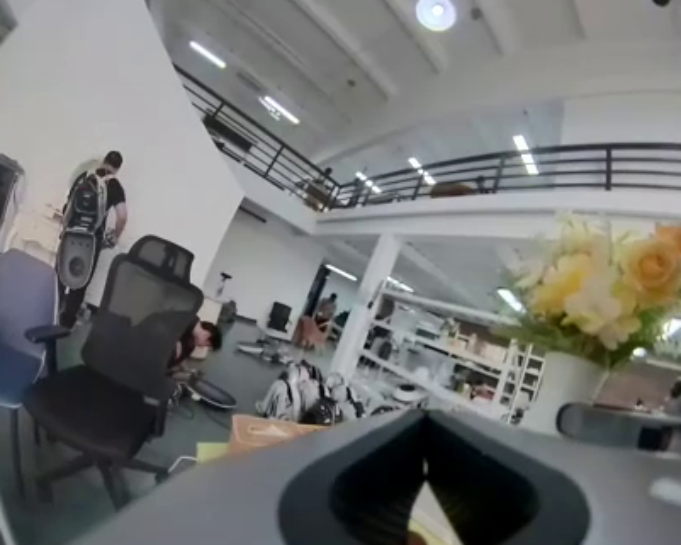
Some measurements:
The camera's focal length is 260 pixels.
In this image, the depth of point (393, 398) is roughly 2.64 m.
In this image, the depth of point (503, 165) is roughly 2.67 m.
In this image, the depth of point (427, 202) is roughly 3.05 m.
